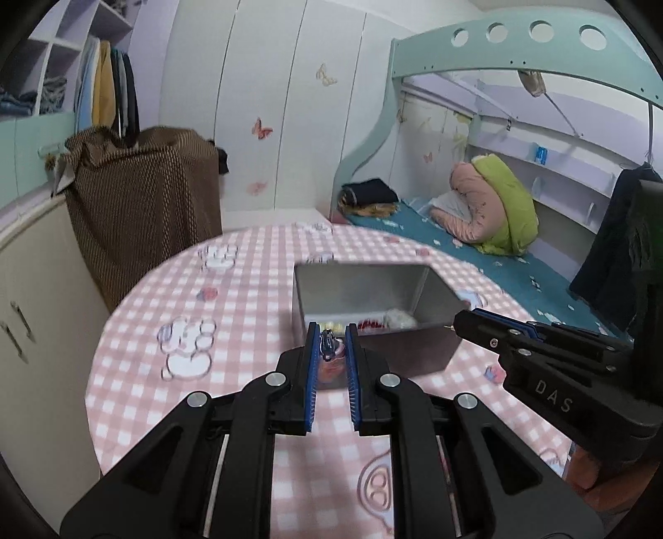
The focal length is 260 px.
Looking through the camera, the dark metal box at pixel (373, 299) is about 27 cm away.
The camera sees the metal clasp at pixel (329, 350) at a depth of 12 cm.
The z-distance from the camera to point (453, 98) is 147 cm.
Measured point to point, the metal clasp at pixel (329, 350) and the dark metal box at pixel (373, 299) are 16 cm apart.
